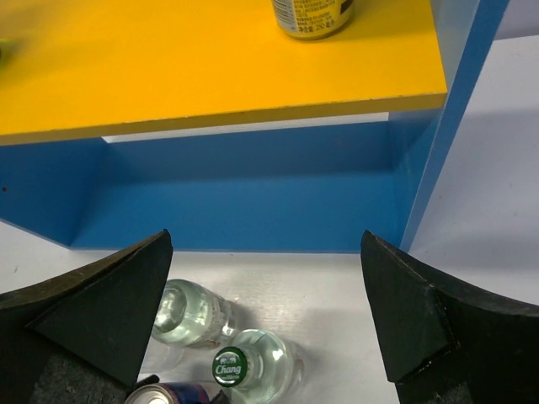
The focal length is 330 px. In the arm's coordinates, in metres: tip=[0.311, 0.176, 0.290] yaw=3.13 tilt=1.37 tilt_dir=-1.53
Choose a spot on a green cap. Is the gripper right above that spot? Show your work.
Green cap: at (229, 368)
Where the gripper would land: (333, 324)
Error right in the picture ≈ -0.058 m
Error up in the picture ≈ -0.050 m
Picture right, in the arm's axes = (cos(yaw), sin(yaw)) = (cos(3.13), sin(3.13)) = (-1.000, 0.012)
Picture up, in the arm's axes = (-sin(yaw), cos(yaw)) = (-0.012, -1.000)
Move = error right × picture right + error up × picture up = -0.058 × (-1.000, 0.012) + (-0.050) × (-0.012, -1.000) = (0.059, 0.049) m
Goal = tip + move = (0.311, 0.176) + (0.059, 0.049) = (0.370, 0.225) m
Length of the move = √(0.059² + 0.049²) = 0.077 m
Lined up (within 0.02 m)? 0.077 ≥ 0.02, so no
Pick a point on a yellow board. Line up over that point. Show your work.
Yellow board: at (96, 67)
Where the gripper would land: (333, 324)
Error right in the picture ≈ -0.140 m
Error up in the picture ≈ 0.156 m
Picture right, in the arm's axes = (cos(yaw), sin(yaw)) = (cos(3.13), sin(3.13)) = (-1.000, 0.012)
Picture up, in the arm's axes = (-sin(yaw), cos(yaw)) = (-0.012, -1.000)
Move = error right × picture right + error up × picture up = -0.140 × (-1.000, 0.012) + 0.156 × (-0.012, -1.000) = (0.138, -0.158) m
Goal = tip + move = (0.311, 0.176) + (0.138, -0.158) = (0.449, 0.018) m
Length of the move = √(0.138² + (-0.158)²) = 0.210 m
Lined up to begin with (within 0.02 m)? 0.210 ≥ 0.02, so no
